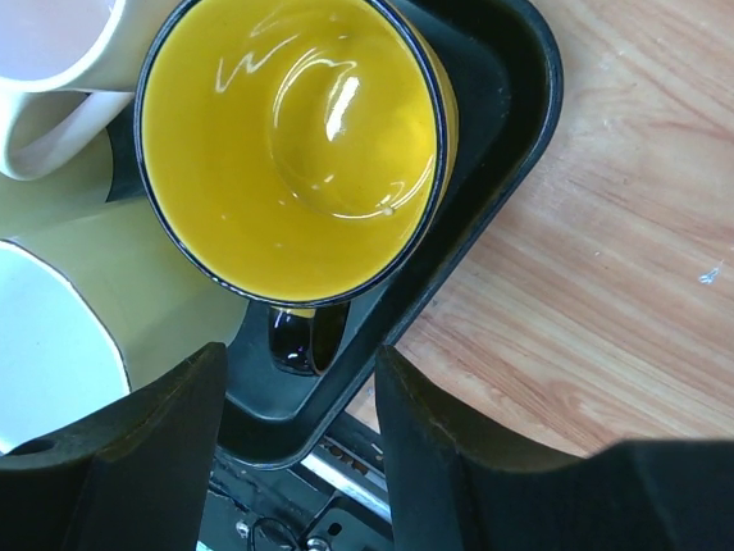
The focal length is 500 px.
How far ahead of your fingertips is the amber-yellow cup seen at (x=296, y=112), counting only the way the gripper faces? 10 centimetres
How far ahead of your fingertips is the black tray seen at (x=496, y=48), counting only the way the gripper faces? 10 centimetres
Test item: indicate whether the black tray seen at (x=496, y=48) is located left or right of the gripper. right
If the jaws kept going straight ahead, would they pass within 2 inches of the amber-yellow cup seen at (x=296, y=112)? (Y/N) Y
